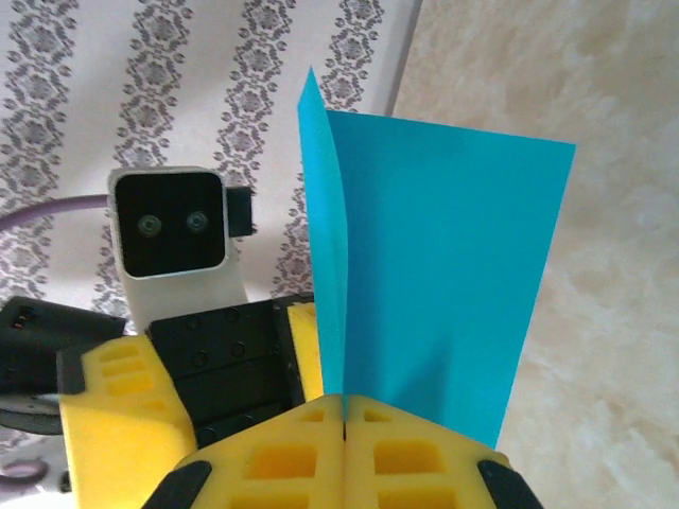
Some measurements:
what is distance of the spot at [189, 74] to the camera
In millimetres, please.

592

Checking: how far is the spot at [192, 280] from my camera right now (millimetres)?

179

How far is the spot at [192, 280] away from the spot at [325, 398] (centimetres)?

11.2

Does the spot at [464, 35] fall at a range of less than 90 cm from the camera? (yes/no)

Yes

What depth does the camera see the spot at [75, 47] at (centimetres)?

54.6

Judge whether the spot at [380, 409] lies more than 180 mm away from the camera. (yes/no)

No

